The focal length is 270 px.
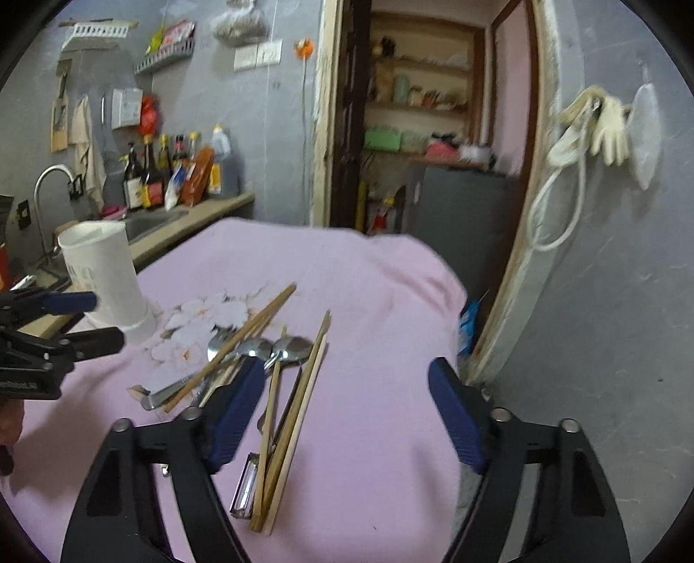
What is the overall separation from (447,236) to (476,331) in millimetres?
460

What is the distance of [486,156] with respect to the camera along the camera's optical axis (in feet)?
3.88

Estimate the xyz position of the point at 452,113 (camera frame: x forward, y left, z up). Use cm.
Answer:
(156.8, -81.3, 132.2)

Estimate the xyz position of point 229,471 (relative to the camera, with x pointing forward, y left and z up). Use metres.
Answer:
(0.142, 0.081, -0.129)

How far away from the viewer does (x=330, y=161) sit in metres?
0.78

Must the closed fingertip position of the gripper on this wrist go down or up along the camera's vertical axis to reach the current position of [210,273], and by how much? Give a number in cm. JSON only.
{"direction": "up", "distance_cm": 6.0}

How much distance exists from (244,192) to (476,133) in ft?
5.40

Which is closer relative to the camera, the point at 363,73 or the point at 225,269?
the point at 225,269

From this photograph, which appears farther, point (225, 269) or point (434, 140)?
point (434, 140)

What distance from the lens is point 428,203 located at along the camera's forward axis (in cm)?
108.9

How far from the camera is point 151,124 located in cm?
67.0

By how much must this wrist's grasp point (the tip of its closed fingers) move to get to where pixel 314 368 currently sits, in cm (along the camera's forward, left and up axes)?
(9.8, 2.8, -3.4)

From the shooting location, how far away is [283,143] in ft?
2.41

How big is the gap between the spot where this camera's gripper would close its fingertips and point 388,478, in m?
0.10

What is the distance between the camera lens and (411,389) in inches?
8.45

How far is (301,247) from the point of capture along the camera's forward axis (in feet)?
1.46

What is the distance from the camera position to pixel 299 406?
0.19m

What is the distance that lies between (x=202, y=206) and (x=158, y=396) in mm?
696

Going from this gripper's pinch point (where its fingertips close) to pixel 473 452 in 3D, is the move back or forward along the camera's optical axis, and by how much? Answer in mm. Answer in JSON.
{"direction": "back", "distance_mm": 66}

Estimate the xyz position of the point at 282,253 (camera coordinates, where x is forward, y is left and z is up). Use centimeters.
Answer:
(42.8, 10.1, 5.9)

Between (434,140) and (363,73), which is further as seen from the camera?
(434,140)

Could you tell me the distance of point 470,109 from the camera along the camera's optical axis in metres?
1.47

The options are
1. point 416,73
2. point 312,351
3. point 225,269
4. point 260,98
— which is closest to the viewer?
point 312,351

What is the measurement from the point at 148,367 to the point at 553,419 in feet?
3.05

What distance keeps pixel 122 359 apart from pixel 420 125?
7.044 feet

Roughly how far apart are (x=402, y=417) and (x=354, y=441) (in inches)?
1.73

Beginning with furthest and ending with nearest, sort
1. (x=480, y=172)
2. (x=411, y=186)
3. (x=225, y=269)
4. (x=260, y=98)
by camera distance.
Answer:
(x=411, y=186) → (x=480, y=172) → (x=260, y=98) → (x=225, y=269)
